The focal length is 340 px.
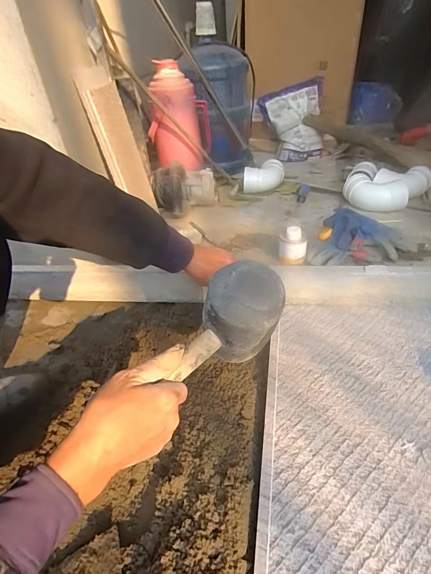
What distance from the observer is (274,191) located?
114.5cm

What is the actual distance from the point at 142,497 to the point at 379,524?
0.300 metres

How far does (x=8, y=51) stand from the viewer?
0.577 metres

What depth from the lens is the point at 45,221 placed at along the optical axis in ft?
1.256

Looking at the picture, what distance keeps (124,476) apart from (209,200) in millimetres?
782

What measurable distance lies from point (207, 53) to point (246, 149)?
0.976ft

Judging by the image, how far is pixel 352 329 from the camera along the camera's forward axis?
0.574m

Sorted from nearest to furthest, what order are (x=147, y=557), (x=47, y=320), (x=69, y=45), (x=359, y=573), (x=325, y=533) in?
1. (x=359, y=573)
2. (x=325, y=533)
3. (x=147, y=557)
4. (x=69, y=45)
5. (x=47, y=320)

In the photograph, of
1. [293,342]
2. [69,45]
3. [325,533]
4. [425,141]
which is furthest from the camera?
[425,141]

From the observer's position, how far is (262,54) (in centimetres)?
153.1

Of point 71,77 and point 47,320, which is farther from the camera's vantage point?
point 47,320

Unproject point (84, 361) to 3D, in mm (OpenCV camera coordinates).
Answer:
(-239, 144, 631)

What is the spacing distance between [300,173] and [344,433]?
1062 millimetres

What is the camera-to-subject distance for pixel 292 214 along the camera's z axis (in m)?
1.012

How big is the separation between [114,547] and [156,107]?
41.22 inches

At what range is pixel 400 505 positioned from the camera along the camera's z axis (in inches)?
13.54

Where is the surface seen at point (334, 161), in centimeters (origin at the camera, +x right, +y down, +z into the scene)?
(46.4, -46.6, 134.6)

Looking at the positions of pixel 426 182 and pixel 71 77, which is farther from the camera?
pixel 426 182

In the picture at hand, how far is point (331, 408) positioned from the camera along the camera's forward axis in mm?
455

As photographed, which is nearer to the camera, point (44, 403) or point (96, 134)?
point (44, 403)

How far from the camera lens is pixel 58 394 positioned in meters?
0.603

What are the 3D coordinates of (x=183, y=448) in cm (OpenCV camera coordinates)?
(-4.3, 22.7, 44.9)

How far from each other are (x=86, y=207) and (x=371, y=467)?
45.7 cm
